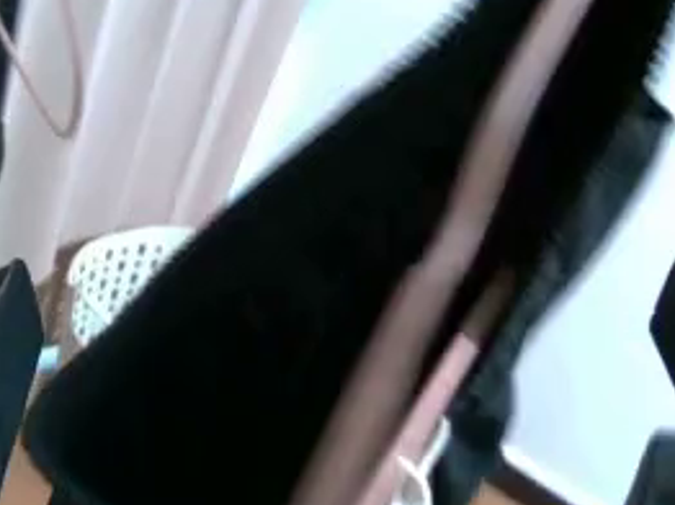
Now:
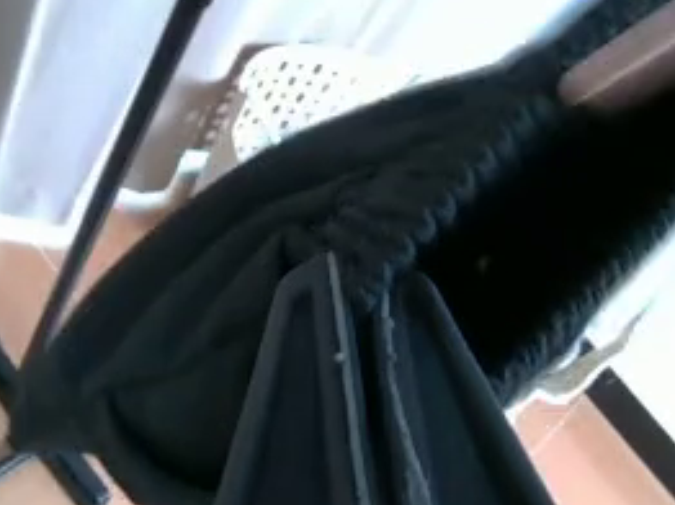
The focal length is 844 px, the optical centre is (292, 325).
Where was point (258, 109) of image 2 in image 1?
[96, 298]
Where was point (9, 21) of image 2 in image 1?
out of view
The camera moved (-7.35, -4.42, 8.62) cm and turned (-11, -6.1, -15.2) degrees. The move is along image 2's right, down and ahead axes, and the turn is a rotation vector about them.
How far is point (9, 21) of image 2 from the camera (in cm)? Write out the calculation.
Same point in image 1: out of view, so can't triangulate
Estimated depth ≈ 84.2 cm
